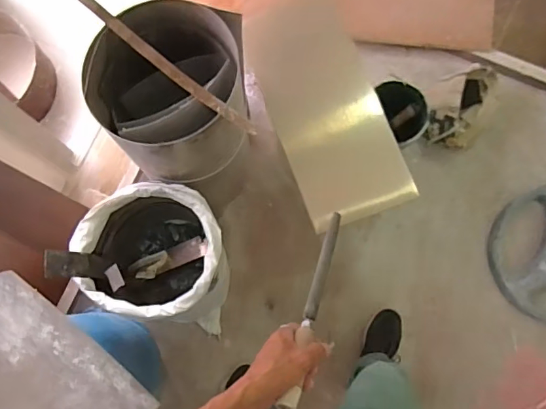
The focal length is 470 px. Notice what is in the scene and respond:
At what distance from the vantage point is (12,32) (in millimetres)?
2126

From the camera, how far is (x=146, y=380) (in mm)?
1148

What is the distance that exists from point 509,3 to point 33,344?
2019mm

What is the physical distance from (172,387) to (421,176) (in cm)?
94.1

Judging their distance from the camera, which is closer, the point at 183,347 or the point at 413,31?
the point at 183,347

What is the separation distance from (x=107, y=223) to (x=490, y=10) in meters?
1.256

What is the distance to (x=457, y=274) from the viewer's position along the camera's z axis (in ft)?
4.444

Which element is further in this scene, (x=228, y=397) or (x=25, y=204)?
(x=25, y=204)

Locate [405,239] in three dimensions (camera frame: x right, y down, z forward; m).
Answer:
(0.370, 0.108, 1.377)

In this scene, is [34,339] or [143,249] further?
[143,249]

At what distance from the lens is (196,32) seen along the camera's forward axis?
3.123 feet

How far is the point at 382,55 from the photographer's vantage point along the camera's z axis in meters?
1.524

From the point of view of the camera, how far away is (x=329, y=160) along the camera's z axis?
115.6 centimetres

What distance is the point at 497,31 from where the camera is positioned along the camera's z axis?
1997 millimetres

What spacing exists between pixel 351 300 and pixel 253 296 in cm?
30.2

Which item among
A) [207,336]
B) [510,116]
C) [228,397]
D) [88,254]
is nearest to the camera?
[228,397]

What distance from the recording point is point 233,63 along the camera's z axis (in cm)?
94.6

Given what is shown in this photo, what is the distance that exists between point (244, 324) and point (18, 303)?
0.621 metres

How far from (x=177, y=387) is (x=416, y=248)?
79.1 centimetres

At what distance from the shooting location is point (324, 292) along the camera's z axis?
1.411 metres

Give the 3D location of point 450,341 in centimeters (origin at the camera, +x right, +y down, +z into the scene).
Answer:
(48.7, 38.8, 132.3)

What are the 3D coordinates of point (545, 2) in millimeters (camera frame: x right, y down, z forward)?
(1003, -737, 1942)

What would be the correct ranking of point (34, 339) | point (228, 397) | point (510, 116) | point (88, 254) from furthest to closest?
point (510, 116)
point (88, 254)
point (34, 339)
point (228, 397)
